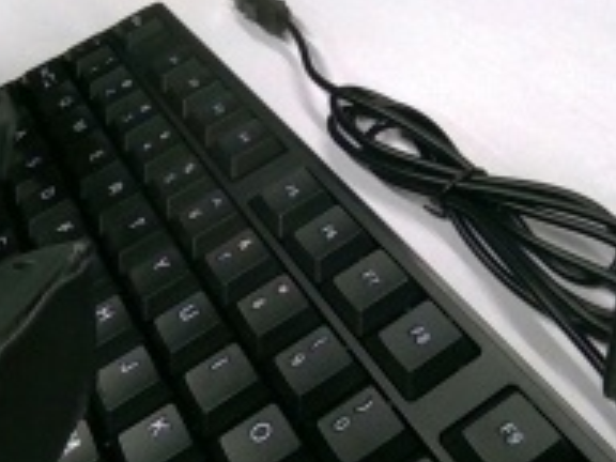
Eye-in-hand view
Between point (x=389, y=187) and point (x=293, y=219), the one more in the foreground is point (x=293, y=219).
Relative to the camera, point (x=213, y=267) sits at a depth of seven inches.
Between point (x=68, y=4) and point (x=341, y=437), the nearer to the camera turns out to be point (x=341, y=437).
The camera is separated from point (x=354, y=322) by six inches.
Point (x=248, y=425) lies at roughly six inches from the camera.
